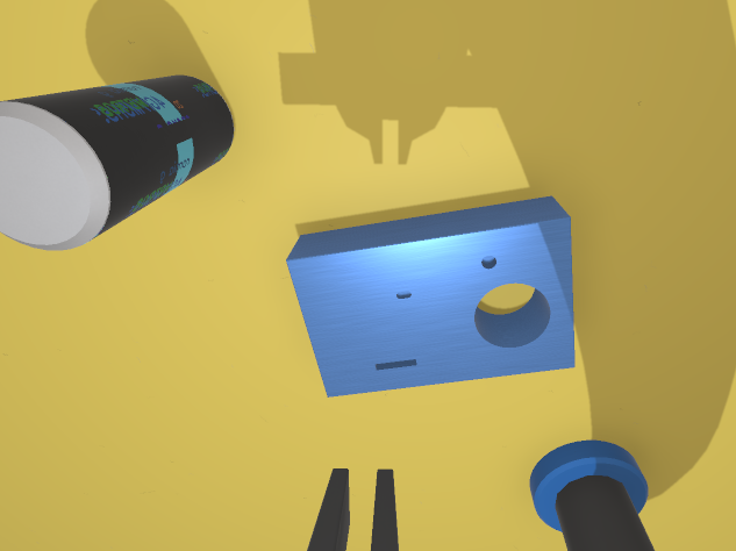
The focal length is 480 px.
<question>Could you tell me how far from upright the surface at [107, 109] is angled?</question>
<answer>0°</answer>
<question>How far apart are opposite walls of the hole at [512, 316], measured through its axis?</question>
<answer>5 centimetres</answer>
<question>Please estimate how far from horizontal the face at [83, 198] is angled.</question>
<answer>0°</answer>
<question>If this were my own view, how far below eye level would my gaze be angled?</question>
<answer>63°</answer>
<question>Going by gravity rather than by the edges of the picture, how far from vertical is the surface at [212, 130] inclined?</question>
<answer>0°</answer>
